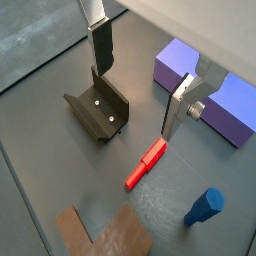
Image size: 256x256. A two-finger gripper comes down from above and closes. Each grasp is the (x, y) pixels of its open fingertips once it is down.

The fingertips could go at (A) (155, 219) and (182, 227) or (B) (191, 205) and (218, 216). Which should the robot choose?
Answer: B

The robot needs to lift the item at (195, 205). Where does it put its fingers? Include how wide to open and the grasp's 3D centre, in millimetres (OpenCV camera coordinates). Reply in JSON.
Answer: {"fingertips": [[194, 187], [215, 228]], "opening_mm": 45, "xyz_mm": [109, 82, 213]}

